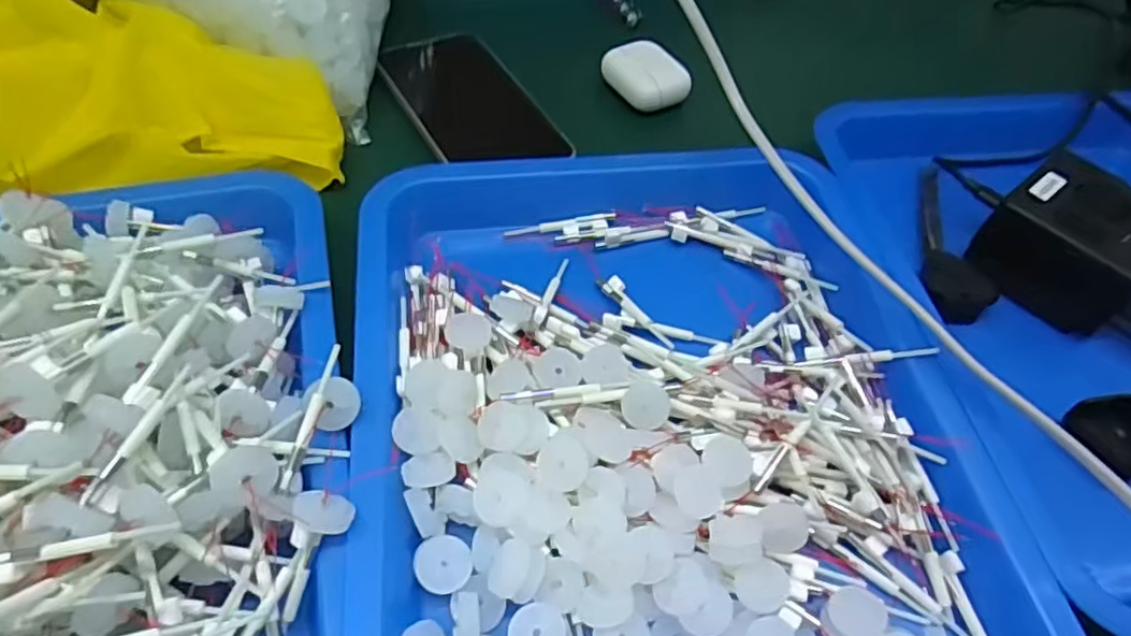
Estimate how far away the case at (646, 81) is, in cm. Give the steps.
Opposite edges: (614, 47), (675, 105)
Real size: about 5.7 cm
Size in the image = sqrt((675 - 614)^2 + (105 - 47)^2) = 84 px
Focal length: about 690 px
Depth = focal length * real size / size in the image = 690 * 5.7 / 84 = 46.8 cm
